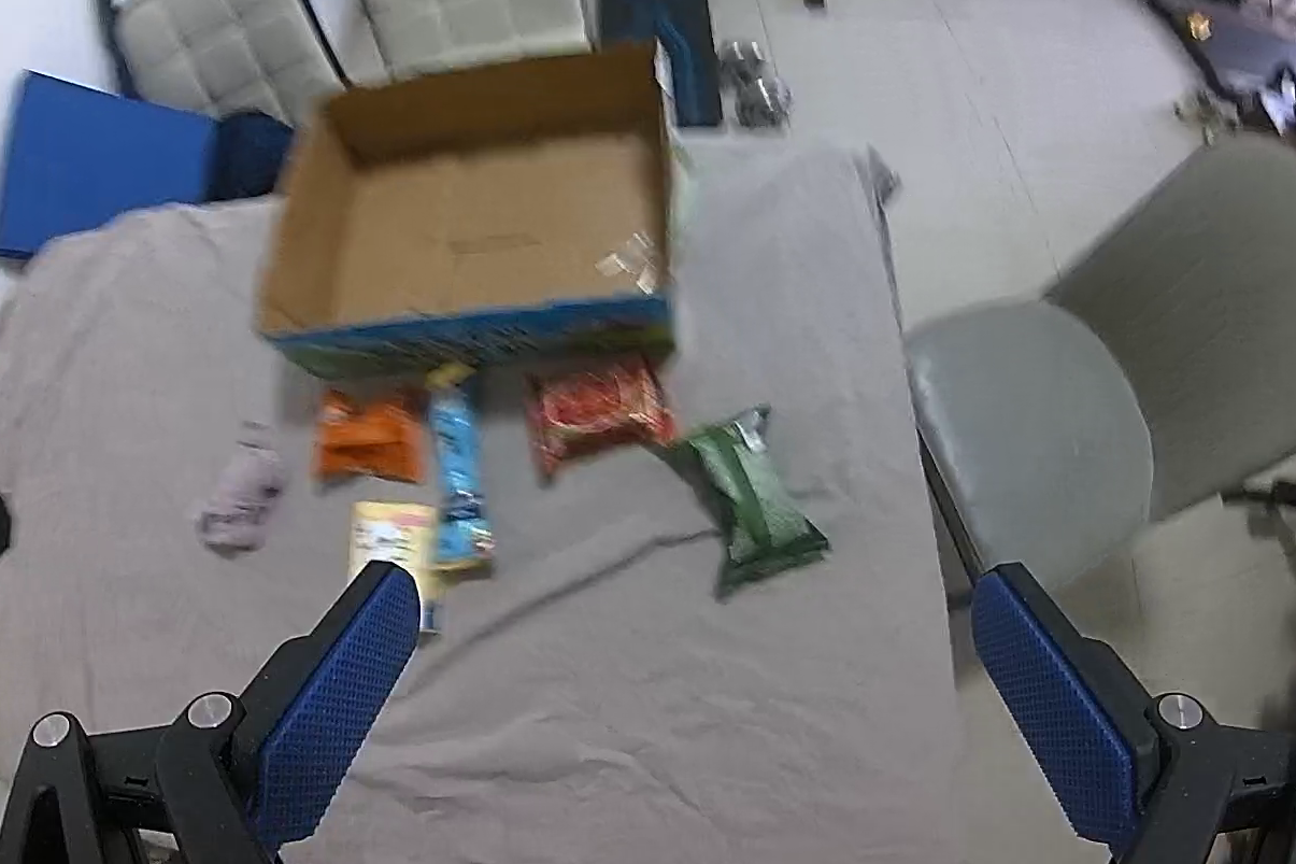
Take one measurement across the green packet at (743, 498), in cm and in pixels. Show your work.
True size: about 12.1 cm
Endpoints: (710, 424), (777, 574)
Size in the image = sqrt((777 - 710)^2 + (574 - 424)^2) = 164 px
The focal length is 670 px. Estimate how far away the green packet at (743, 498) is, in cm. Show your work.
Depth = focal length * true size / size in the image = 670 * 12.1 / 164 = 49.4 cm
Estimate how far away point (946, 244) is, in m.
1.390
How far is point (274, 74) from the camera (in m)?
0.927
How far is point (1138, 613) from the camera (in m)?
1.099
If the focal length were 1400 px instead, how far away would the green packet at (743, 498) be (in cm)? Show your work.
Depth = focal length * true size / size in the image = 1400 * 12.1 / 164 = 103.3 cm
